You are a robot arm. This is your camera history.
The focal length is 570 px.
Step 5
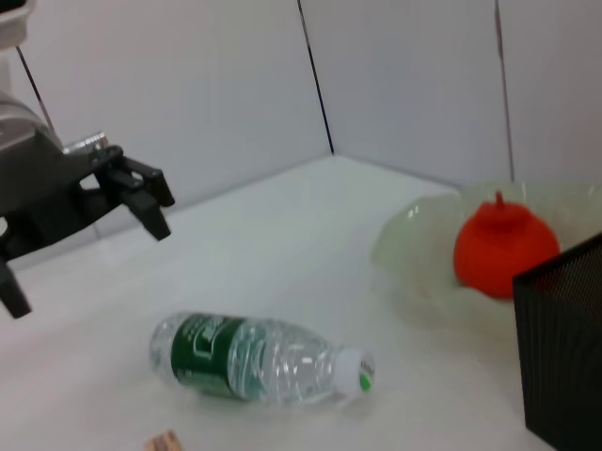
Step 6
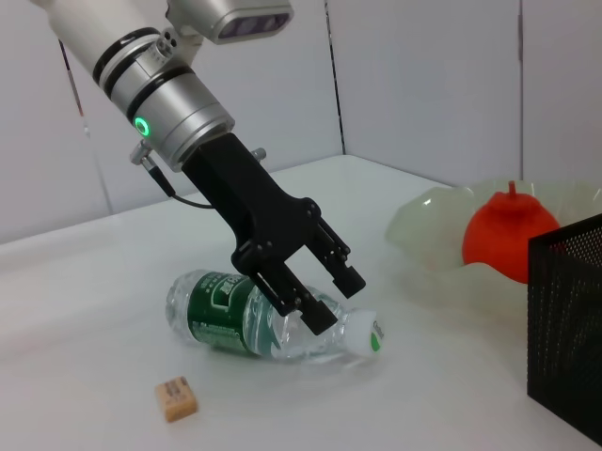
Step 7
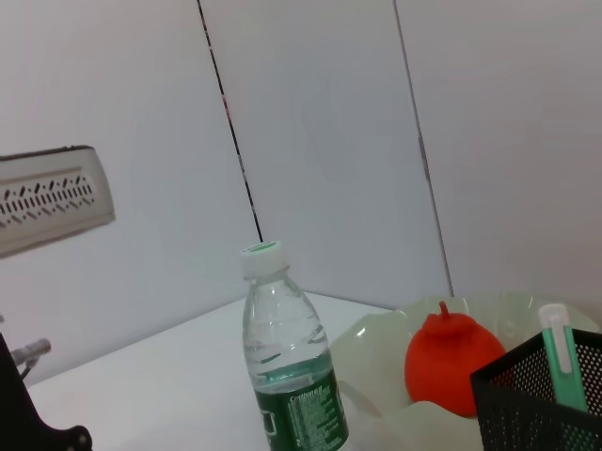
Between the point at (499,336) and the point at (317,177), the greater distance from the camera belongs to the point at (317,177).
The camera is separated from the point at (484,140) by 53.6 cm.
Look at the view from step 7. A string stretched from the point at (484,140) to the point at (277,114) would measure 34.5 cm.
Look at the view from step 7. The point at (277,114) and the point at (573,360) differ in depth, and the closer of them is the point at (573,360).
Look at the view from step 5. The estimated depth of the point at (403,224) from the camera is 54.7 cm.
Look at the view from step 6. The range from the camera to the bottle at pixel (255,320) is 42.3 cm.
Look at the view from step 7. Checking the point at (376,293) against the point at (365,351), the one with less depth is the point at (365,351).
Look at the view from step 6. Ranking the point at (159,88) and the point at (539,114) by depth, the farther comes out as the point at (539,114).
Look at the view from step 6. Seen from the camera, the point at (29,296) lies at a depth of 62.9 cm.
